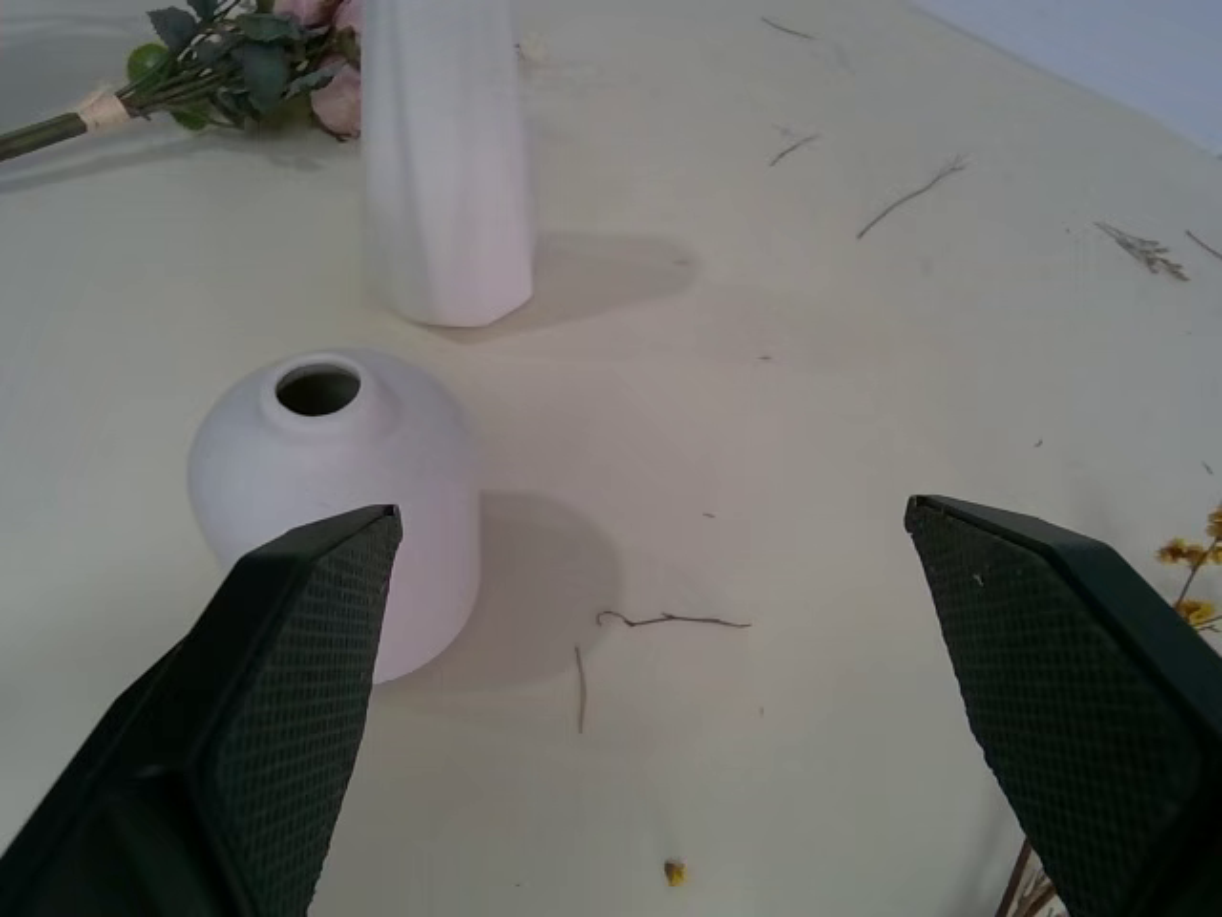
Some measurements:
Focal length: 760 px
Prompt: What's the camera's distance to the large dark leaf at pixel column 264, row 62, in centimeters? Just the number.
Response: 36.5

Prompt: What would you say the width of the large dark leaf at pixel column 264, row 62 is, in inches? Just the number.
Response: 0.9

